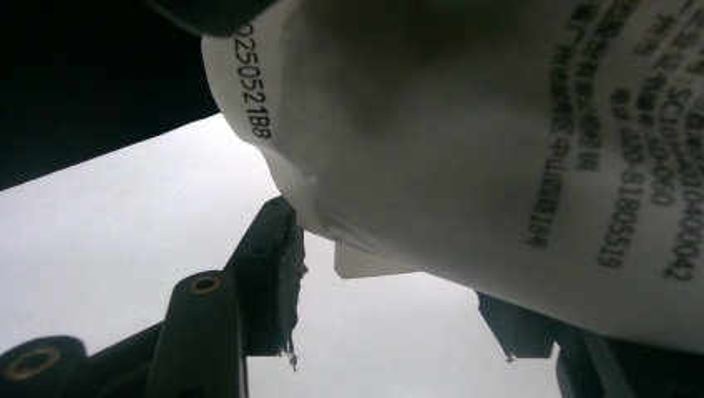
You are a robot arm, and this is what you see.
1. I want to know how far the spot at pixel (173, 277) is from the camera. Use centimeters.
23.6 cm.
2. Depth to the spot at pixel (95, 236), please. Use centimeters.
Its depth is about 26.5 cm.
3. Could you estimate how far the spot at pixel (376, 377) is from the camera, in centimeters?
Roughly 19.0 cm from the viewpoint.
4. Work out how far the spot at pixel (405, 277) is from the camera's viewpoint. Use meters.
I'd say 0.261 m.
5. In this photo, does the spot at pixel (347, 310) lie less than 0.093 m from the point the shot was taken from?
nope
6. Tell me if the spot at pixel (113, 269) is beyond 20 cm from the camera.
yep
